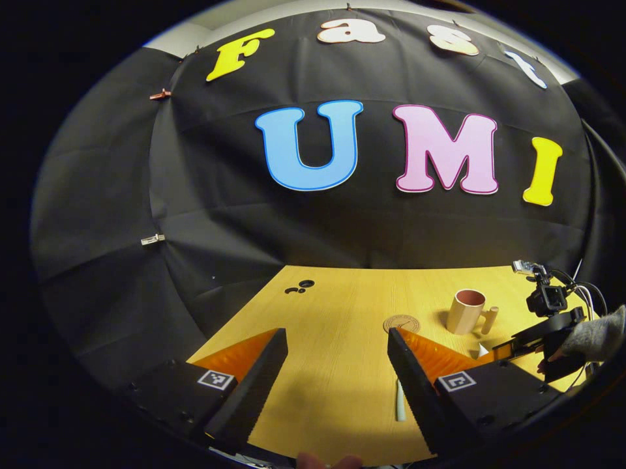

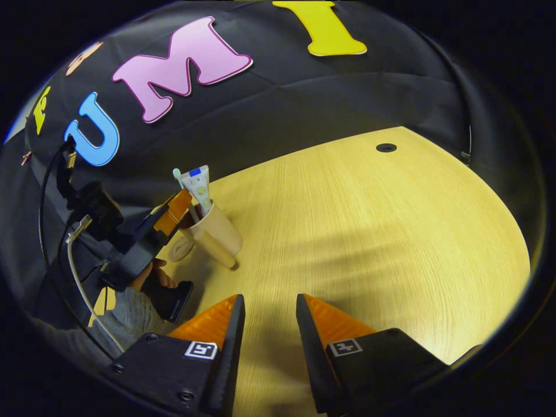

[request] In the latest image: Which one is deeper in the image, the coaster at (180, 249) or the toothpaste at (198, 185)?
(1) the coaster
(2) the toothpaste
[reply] 1
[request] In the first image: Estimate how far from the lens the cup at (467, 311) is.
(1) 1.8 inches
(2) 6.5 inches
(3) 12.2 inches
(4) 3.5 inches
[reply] 3
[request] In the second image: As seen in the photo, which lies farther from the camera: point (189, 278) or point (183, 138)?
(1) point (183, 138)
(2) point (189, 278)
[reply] 1
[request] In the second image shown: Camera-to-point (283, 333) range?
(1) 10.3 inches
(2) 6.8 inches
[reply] 2
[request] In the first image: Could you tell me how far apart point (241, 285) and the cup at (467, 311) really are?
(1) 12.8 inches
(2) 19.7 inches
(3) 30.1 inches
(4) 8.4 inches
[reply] 3
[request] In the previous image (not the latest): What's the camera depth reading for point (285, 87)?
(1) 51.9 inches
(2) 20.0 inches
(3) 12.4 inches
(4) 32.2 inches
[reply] 2
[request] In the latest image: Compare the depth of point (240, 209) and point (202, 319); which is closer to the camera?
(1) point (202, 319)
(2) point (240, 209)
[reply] 1
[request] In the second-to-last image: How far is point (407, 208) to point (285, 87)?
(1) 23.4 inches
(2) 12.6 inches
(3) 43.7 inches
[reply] 1
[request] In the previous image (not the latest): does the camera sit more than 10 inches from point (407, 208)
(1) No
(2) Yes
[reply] 2
